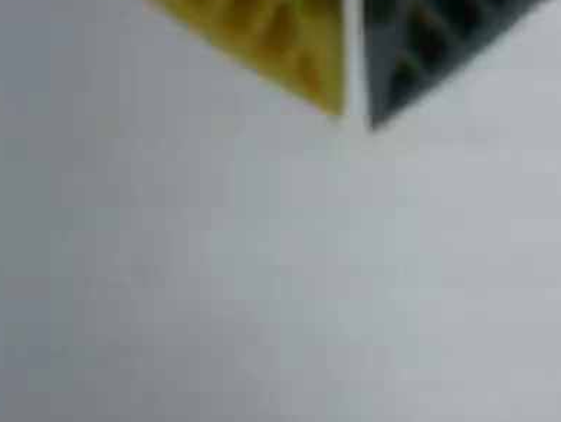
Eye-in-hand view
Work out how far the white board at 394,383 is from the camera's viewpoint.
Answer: Approximately 229 mm.
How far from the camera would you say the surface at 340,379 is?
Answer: Approximately 232 mm.
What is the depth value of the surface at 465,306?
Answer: Approximately 230 mm.
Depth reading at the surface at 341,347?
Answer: Approximately 234 mm.
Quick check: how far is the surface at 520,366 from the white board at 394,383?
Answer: Approximately 45 mm.
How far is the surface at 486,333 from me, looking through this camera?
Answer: Approximately 227 mm.
